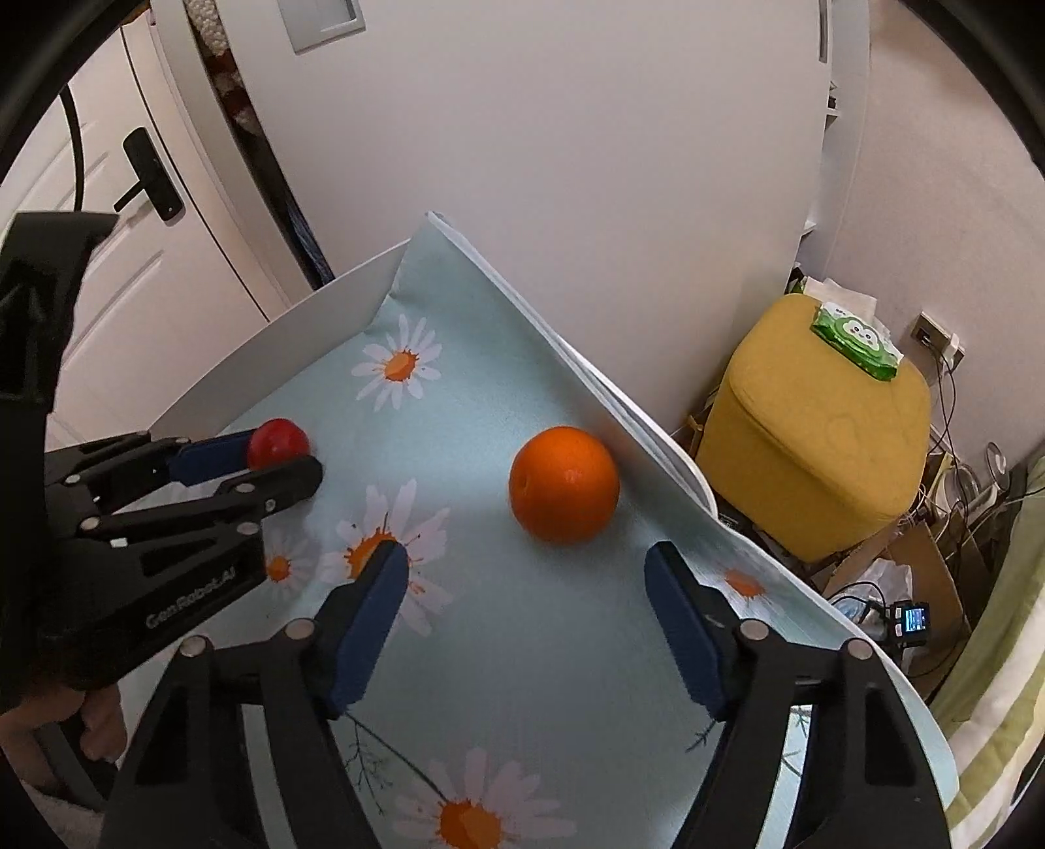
Tell me if the round orange citrus fruit is wider than 0.8 inches. Return a boolean.

True

Need to know the nearer one: the round orange citrus fruit or the yellow padded stool. Reply in plain English.

Between the round orange citrus fruit and the yellow padded stool, the one more in the foreground is the round orange citrus fruit.

What is the true 3D distance from the table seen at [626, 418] to the round orange citrus fruit seen at [563, 483]? Reply in plain English.

A straight line from the table to the round orange citrus fruit would be 1.0 inches long.

